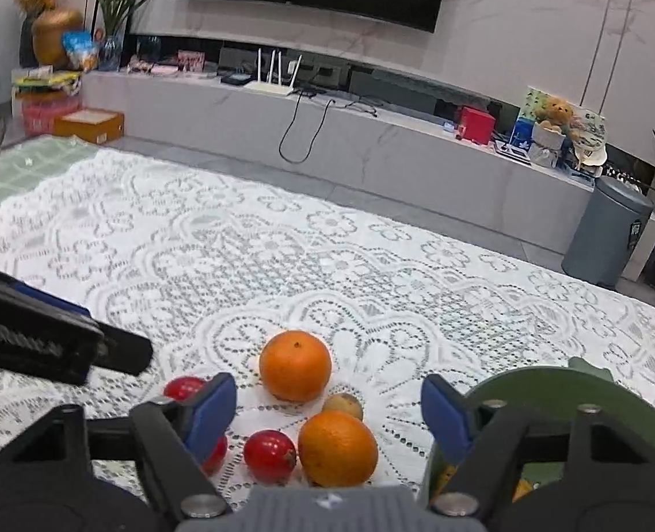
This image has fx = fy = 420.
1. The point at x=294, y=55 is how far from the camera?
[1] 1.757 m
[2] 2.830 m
[1] 1.757 m
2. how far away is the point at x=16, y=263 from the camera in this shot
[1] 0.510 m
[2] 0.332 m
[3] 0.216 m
[2] 0.332 m
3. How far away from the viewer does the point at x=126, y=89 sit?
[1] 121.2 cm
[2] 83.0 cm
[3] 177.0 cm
[3] 177.0 cm
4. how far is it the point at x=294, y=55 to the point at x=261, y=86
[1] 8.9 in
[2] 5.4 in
[1] 8.9 in
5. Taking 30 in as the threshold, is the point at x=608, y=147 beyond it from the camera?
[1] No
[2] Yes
[2] Yes
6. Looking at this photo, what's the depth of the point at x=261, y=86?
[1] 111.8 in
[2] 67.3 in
[2] 67.3 in
